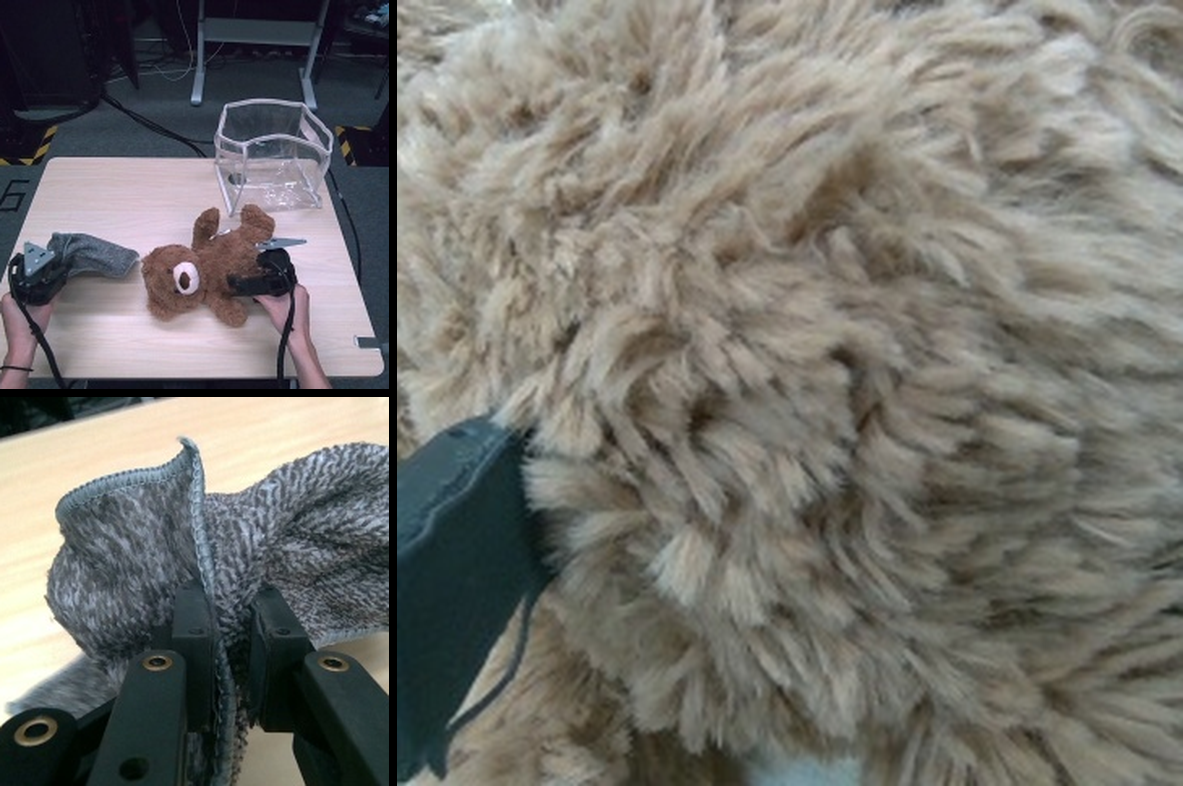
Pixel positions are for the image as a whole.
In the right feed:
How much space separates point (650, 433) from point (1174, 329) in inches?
2.25

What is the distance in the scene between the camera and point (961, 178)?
75mm

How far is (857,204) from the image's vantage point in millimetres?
77

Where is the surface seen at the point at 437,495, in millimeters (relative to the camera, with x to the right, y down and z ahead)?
(-36, 10, 71)

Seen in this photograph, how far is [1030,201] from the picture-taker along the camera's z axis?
0.077m

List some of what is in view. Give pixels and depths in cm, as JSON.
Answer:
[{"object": "bear", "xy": [821, 329], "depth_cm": 7.6}]

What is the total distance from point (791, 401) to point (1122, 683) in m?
0.048

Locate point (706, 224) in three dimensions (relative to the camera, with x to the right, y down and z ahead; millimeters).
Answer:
(-10, -19, 81)

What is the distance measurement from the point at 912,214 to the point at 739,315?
22 mm

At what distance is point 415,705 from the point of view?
6.5cm

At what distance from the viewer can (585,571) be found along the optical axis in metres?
0.087

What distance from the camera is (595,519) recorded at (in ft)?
0.278

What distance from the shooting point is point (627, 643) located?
8.7 cm

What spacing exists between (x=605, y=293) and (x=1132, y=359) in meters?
0.058

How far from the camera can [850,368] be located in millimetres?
76
